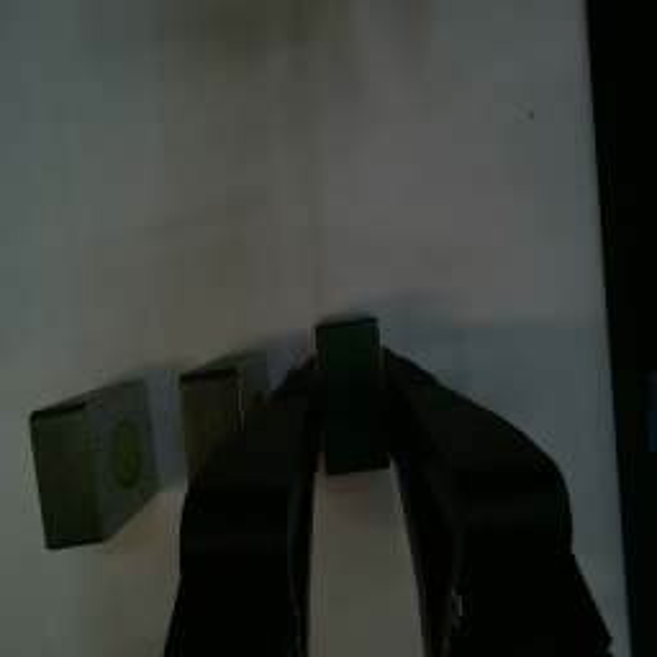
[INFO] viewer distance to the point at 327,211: 6.2 inches
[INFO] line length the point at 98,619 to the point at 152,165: 5.7 inches
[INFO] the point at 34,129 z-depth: 6.4 inches
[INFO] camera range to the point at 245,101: 6.2 inches
